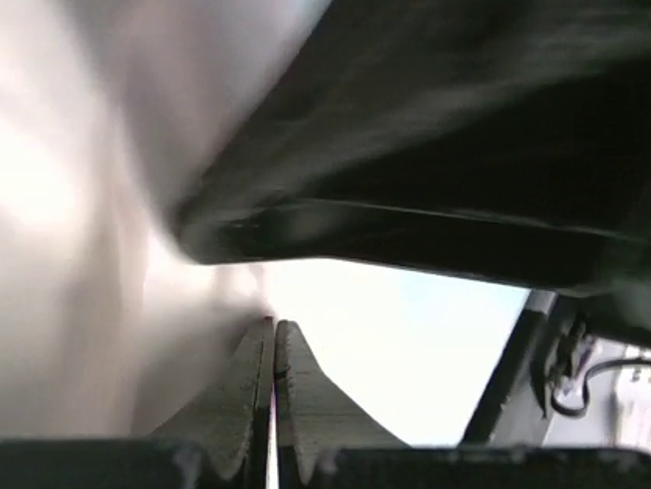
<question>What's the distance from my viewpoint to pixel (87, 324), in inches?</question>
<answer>Close to 4.3 inches.</answer>
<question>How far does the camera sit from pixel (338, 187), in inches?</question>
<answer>It's about 4.0 inches away.</answer>
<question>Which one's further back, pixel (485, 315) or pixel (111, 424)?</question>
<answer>That's pixel (485, 315).</answer>
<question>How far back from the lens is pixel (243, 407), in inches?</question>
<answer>Looks like 3.6 inches.</answer>
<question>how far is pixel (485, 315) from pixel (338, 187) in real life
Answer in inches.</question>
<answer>roughly 9.0 inches</answer>
